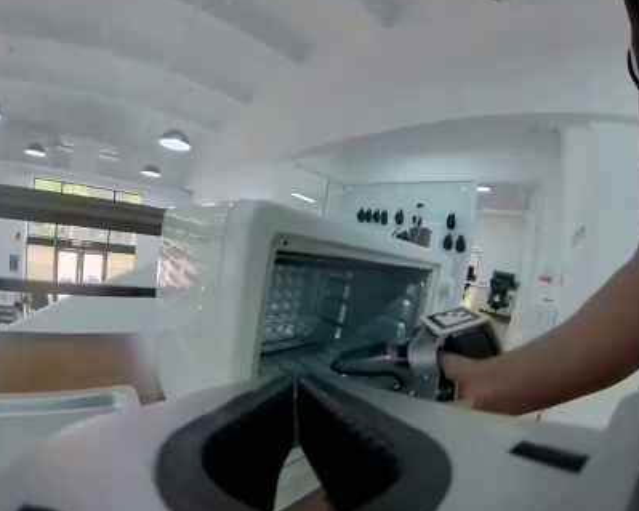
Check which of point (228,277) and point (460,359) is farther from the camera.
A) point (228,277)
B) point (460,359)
B)
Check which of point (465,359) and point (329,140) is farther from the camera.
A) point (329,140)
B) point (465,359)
A)
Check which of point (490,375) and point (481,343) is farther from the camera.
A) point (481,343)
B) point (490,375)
A)
